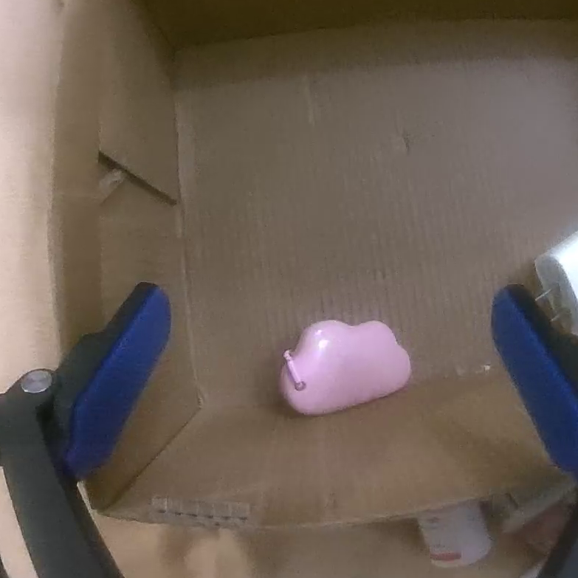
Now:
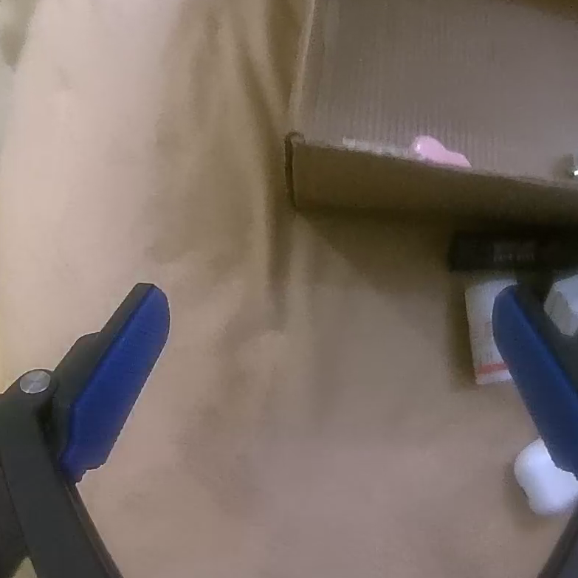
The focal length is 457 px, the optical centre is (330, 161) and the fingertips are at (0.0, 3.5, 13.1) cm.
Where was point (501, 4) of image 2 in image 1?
[410, 66]
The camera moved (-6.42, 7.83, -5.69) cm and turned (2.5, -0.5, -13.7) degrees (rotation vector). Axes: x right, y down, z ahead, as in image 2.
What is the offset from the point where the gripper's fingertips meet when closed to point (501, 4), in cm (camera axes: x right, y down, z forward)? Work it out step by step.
In image 1: (410, 66)
Lens distortion: too large to triangulate
Depth ≈ 27.8 cm
Right of the camera ≈ 11.4 cm
Down from the camera ≈ -10.5 cm
Offset = (right, down, depth) - fingertips = (11.4, -10.5, 27.8) - (0.0, 3.5, 13.1) = (11.4, -14.0, 14.7) cm
If I closed now, would that point be between the fingertips? no
